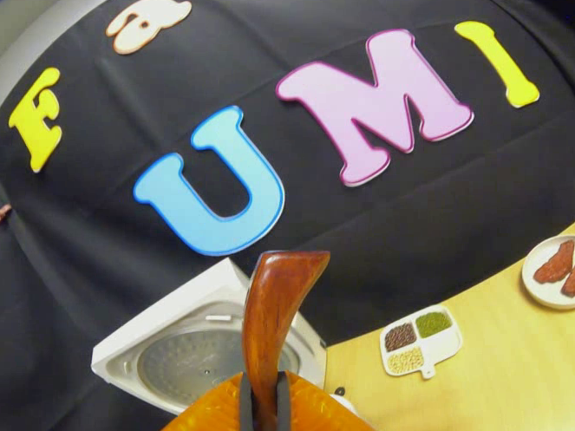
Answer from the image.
[request] Pixel (267, 148) to the spoon at (272, 312), how far?
(A) 7.9 centimetres
(B) 50.3 centimetres
(C) 14.6 centimetres
(D) 27.1 centimetres
[reply] (B)
[request] What distance separates the spoon at (272, 312) from the camera?
(A) 4.8 centimetres
(B) 22.4 centimetres
(C) 10.4 centimetres
[reply] (C)
[request] Say the depth of pixel (320, 212).
(A) 157.7 centimetres
(B) 59.0 centimetres
(C) 257.9 centimetres
(D) 96.4 centimetres
[reply] (B)
[request] What's the depth of pixel (304, 425) in this frame?
(A) 1.9 centimetres
(B) 1.0 centimetres
(C) 7.5 centimetres
(D) 3.8 centimetres
[reply] (C)
